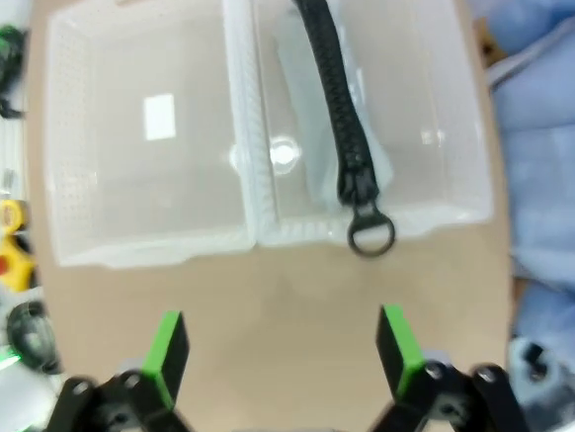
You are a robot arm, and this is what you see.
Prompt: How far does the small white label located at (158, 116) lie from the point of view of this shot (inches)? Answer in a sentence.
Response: The estimated depth of the small white label located at (158, 116) from the camera is 14.8 in.

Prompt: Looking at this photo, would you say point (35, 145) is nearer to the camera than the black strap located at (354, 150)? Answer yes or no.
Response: No

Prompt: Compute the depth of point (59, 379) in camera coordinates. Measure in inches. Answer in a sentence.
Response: The z-distance from the camera to point (59, 379) is 21.9 in.

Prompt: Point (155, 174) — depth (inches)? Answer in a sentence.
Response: In camera coordinates, point (155, 174) has a depth of 15.0 in.

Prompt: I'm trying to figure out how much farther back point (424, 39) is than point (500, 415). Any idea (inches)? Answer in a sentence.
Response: How much farther point (424, 39) is than point (500, 415) from the camera: 10.6 in.

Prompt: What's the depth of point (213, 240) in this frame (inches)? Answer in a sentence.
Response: Seen from the camera, point (213, 240) lies at a depth of 13.5 in.

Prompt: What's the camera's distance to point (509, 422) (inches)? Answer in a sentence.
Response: Relative to the camera, point (509, 422) sits at a depth of 2.7 in.

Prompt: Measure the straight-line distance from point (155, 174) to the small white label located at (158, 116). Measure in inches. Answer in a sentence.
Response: The direct distance between point (155, 174) and the small white label located at (158, 116) works out to 2.6 in.

